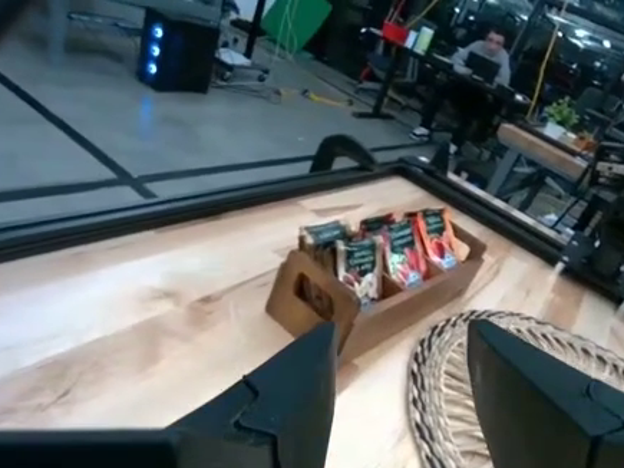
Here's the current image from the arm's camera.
With respect to the gripper tips, the lateral displacement of the wooden tray at pixel <370, 325> is 0.2 inches left.
Projected onto the approach axis, the distance from the fingertips to the wooden tray at pixel <370, 325> comes to 8.8 inches.
